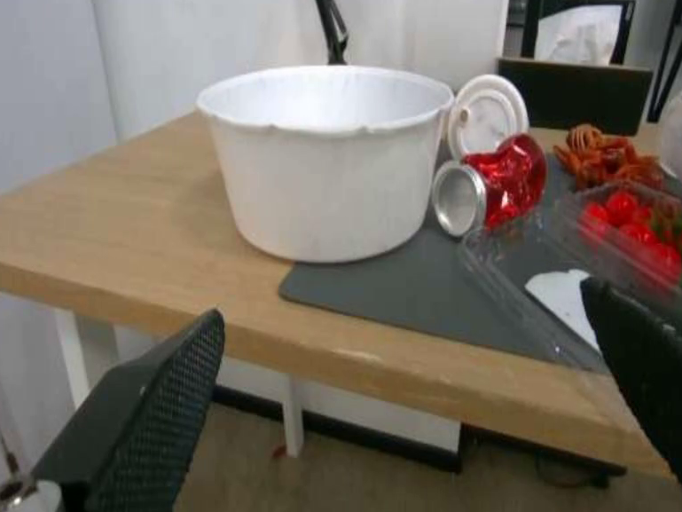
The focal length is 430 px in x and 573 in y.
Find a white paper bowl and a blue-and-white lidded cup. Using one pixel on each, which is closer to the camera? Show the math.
White paper bowl: at (328, 160), depth ≈ 30.6 cm
Blue-and-white lidded cup: at (487, 116), depth ≈ 47.6 cm
Depths: 30.6 < 47.6
Closer to the camera: white paper bowl
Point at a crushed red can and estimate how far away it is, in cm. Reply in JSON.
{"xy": [493, 187], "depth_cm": 38.7}
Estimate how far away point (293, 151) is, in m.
0.306
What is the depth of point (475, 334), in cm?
29.1
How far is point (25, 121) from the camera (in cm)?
89.0
